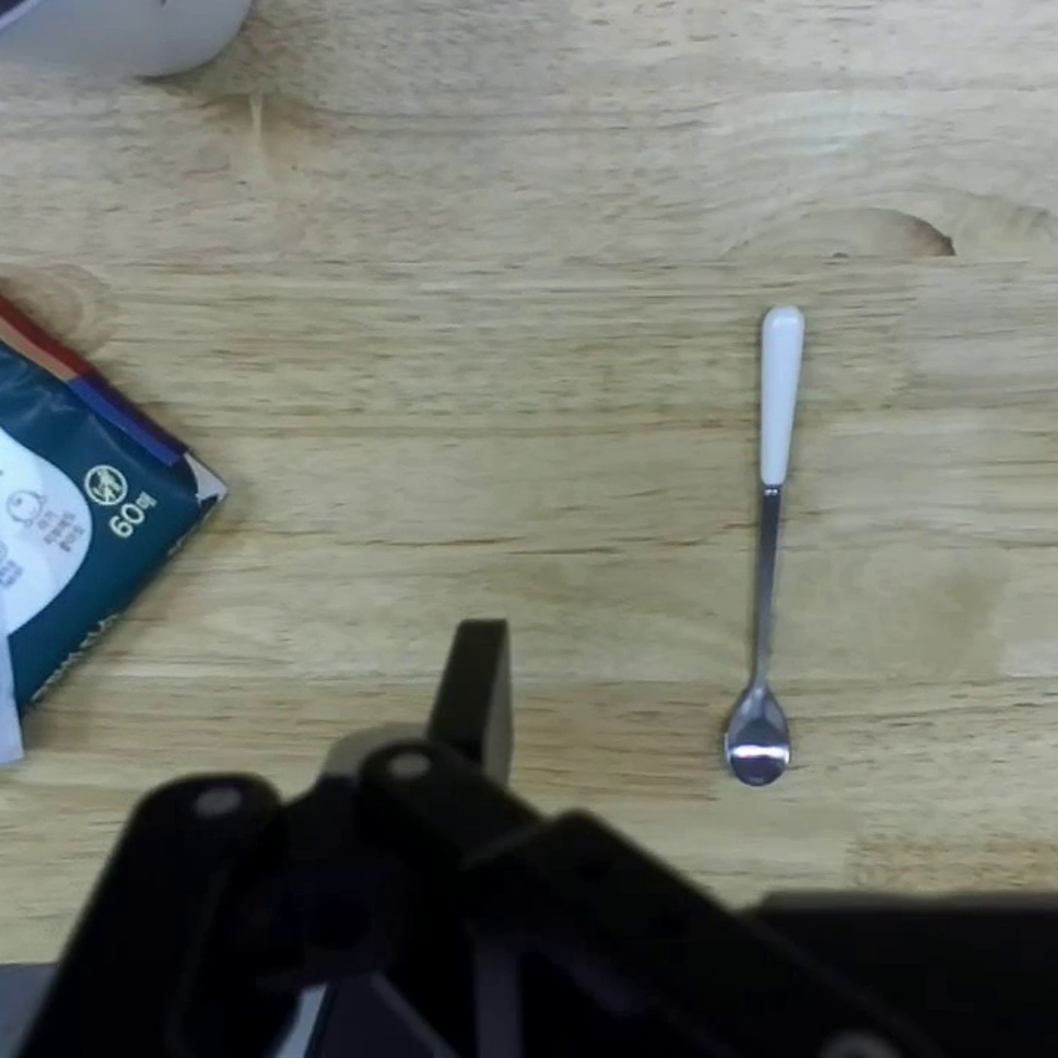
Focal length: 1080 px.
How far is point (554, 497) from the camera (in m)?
0.378
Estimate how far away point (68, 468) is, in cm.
34.5
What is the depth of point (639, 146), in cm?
34.3
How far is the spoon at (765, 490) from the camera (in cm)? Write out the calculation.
Actual size: about 17.1 cm
Opposite edges: (756, 786), (772, 308)
Apparent size = sqrt((772 - 756)^2 + (786 - 308)^2) = 478 px
Depth = focal length * actual size / apparent size = 1080 * 17.1 / 478 = 38.6 cm
